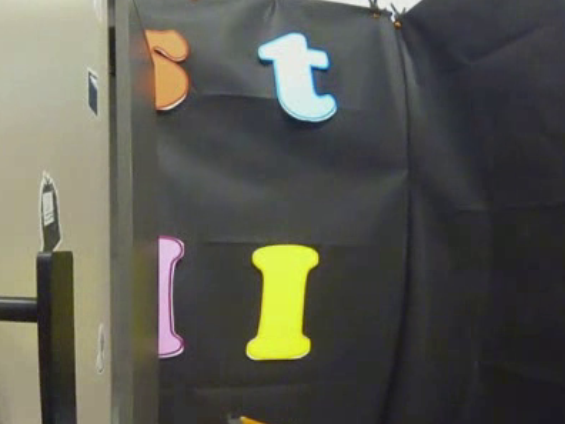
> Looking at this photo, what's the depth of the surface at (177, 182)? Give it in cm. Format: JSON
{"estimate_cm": 100.2}
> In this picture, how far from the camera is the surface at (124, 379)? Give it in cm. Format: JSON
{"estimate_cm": 40.8}
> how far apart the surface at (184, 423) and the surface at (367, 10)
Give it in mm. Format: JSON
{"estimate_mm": 1352}
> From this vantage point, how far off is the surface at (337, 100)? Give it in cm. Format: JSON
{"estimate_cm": 115.8}
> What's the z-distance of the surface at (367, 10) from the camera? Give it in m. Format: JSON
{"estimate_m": 1.256}
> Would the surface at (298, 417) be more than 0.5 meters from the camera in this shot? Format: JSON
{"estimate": true}
